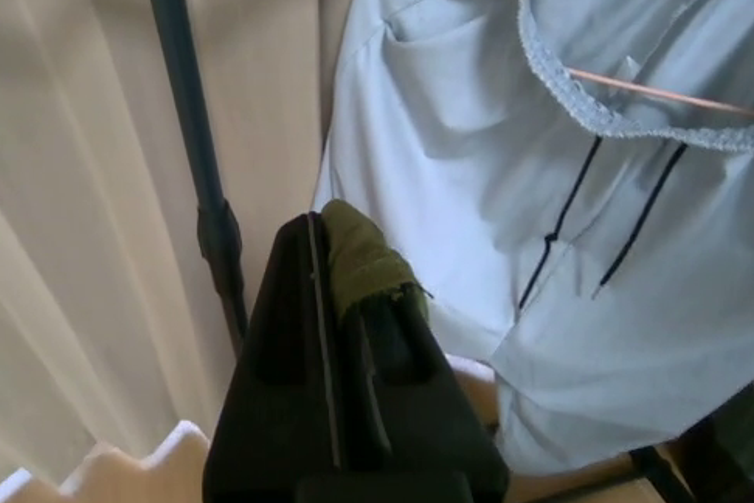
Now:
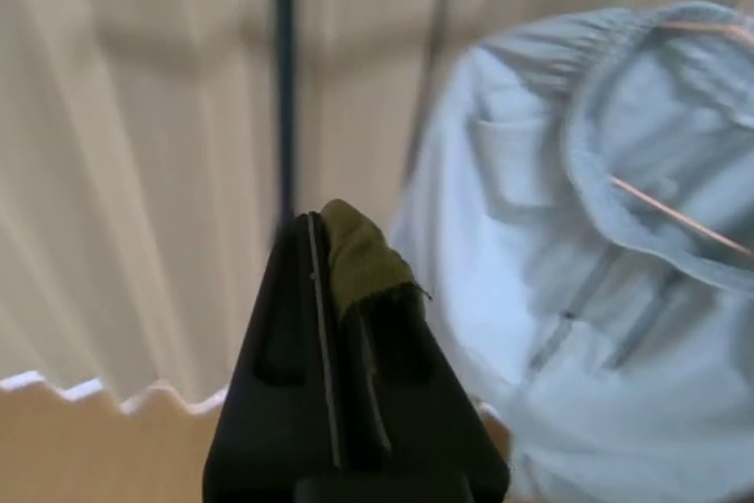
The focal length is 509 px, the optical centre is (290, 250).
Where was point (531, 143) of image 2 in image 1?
[466, 55]
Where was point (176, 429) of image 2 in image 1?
[131, 491]
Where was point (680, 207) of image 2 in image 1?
[647, 82]
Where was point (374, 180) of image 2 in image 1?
[286, 151]
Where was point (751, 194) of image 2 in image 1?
[730, 45]
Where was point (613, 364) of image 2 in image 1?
[602, 279]
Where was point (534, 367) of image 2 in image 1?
[519, 305]
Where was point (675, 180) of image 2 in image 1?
[633, 56]
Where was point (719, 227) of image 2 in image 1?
[694, 92]
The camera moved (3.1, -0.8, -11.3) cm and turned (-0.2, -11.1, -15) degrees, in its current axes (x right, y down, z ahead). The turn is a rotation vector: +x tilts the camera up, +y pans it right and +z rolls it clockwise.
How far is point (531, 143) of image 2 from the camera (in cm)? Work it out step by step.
In image 1: (466, 55)
Lens distortion: small
Corrected for the turn = (466, 55) rotated by (0.2, 11.1, 15) degrees = (637, 104)
Parallax in x = 637 - 531 = 106 px
Pixels from centre = 637 - 290 = 347 px
Depth = (focal length * move right - pixels from centre * move ahead) / parallax = (509 * 3.1 - 347 * (-11.3)) / 106 = (1577.9 - (-3921.1)) / 106 = 5499 / 106 = 51.9 cm
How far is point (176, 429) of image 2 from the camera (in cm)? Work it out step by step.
In image 1: (131, 491)
Lens distortion: small
Corrected for the turn = (131, 491) rotated by (0.2, 11.1, 15) degrees = (180, 442)
Parallax in y = 442 - 429 = 13 px
Pixels from centre = 442 - 250 = 192 px
Depth = (focal length * move down - pixels from centre * move ahead) / parallax = (509 * (-0.8) - 192 * (-11.3)) / 13 = (-407.2 - (-2169.6)) / 13 = 1762.4 / 13 = 135.6 cm
